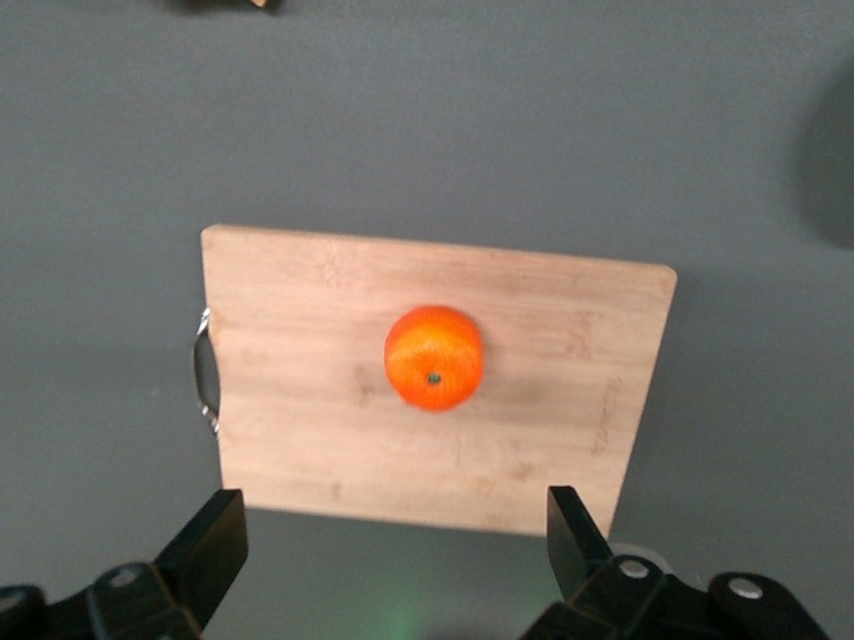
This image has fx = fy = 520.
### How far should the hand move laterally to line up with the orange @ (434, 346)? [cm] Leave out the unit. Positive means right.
1.2

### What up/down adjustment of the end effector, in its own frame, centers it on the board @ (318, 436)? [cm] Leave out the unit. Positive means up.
-4.9

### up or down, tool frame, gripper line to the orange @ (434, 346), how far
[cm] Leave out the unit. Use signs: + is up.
3.6

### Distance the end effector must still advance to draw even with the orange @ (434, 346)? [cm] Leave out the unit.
16.2

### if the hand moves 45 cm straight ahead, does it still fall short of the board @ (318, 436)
no

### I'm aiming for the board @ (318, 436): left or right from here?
left

